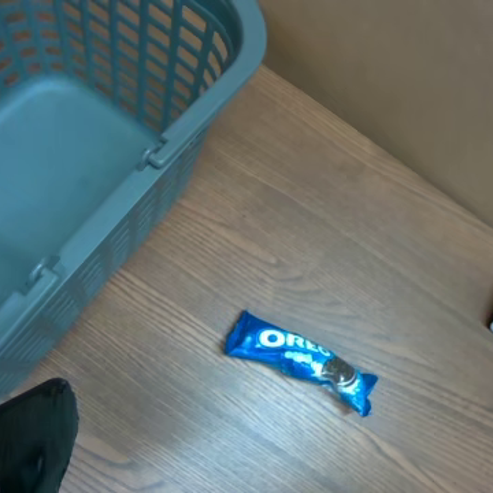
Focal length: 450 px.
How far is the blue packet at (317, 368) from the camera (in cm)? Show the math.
Actual span ≈ 17.8 cm
Edges: (232, 330), (369, 392)
Span in pixels = √((369 − 232)² + (392 − 330)²) = 150 px
Depth = focal length × actual span / span in pixels = 450 × 17.8 / 150 = 53.4 cm
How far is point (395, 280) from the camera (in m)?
0.632
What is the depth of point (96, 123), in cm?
55.9
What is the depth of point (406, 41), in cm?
55.1
